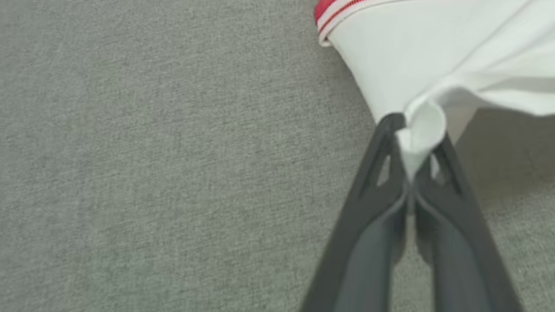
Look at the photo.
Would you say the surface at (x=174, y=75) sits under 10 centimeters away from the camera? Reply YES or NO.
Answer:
NO
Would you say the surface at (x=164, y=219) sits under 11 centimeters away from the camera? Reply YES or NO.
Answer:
NO
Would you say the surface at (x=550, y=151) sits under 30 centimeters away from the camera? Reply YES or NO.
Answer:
YES
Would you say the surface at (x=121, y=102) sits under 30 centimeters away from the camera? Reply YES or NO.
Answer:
YES
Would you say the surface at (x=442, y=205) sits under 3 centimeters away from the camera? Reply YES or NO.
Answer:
NO
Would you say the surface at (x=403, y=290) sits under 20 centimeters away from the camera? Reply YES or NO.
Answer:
YES
